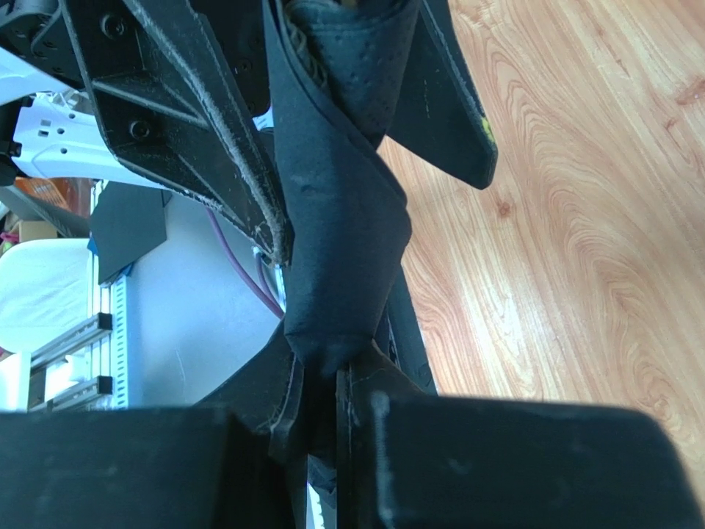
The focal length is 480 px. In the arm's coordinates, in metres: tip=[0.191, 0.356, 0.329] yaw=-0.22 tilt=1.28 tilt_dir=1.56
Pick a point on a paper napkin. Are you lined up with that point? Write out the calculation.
Paper napkin: at (338, 220)
Spot straight below the gripper: (543, 383)
Error right in the picture ≈ 0.039 m, ignoring height (the point only appears left of the landing spot because of the viewpoint)
Error up in the picture ≈ 0.006 m
Picture right, in the arm's axes = (cos(yaw), sin(yaw)) = (cos(-0.22), sin(-0.22)) = (0.976, -0.218)
Picture up, in the arm's axes = (-sin(yaw), cos(yaw)) = (0.218, 0.976)
Move = error right × picture right + error up × picture up = 0.039 × (0.976, -0.218) + 0.006 × (0.218, 0.976) = (0.039, -0.003) m
Goal = tip + move = (0.191, 0.356) + (0.039, -0.003) = (0.230, 0.353) m
Length of the move = √(0.039² + (-0.003)²) = 0.039 m
Lined up (within 0.02 m)? 0.039 ≥ 0.02, so no
